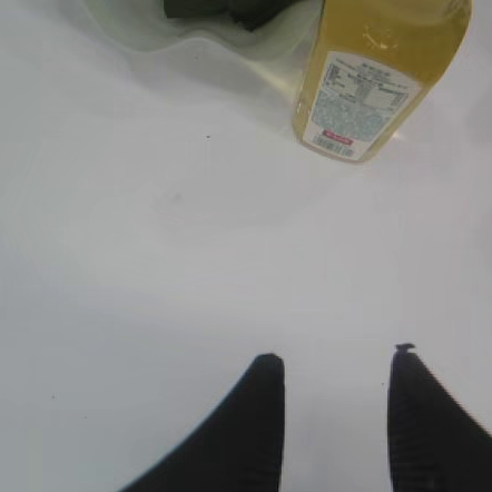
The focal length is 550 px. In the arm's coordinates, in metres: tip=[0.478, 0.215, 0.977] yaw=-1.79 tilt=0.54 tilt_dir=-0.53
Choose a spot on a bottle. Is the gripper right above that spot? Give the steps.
Bottle: at (383, 52)
Where the gripper would land: (267, 350)
Offset right in the image: about 0.034 m
Offset up in the image: about 0.124 m
Image right, in the arm's axes = (cos(yaw), sin(yaw)) = (cos(-1.79), sin(-1.79)) = (-0.217, -0.976)
Image up, in the arm's axes = (-sin(yaw), cos(yaw)) = (0.976, -0.217)
Move = offset right * image right + offset up * image up = 0.034 * (-0.217, -0.976) + 0.124 * (0.976, -0.217) = (0.114, -0.060) m
Goal = tip + move = (0.478, 0.215) + (0.114, -0.060) = (0.592, 0.155) m
Length of the move = sqrt(0.114^2 + (-0.060)^2) = 0.129 m
Lined up (within 0.02 m)? 0.129 >= 0.02, so no
